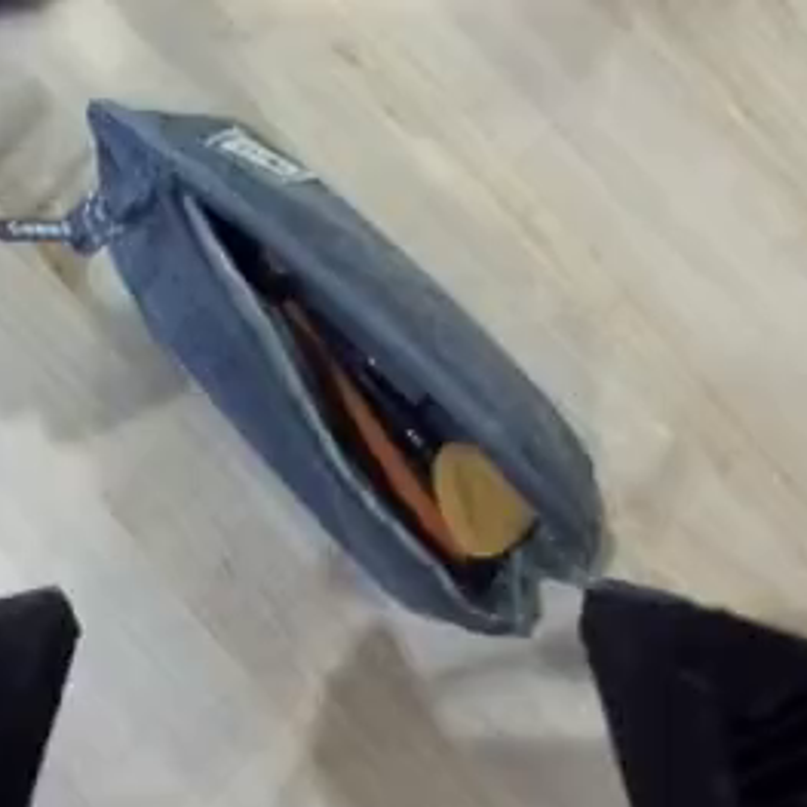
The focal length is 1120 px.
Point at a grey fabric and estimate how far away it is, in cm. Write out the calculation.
Location: (188, 167)
Endpoints: (97, 146), (563, 578)
Size in pixels = √((563 - 97)² + (578 - 146)²) = 635 px
Physical size ≈ 21.7 cm
Depth = focal length × physical size / size in pixels = 1120 × 21.7 / 635 = 38.3 cm
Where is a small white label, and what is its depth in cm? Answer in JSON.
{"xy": [277, 167], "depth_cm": 39.5}
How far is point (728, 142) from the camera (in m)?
0.41
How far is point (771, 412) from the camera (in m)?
0.41
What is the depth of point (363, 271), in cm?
34.6
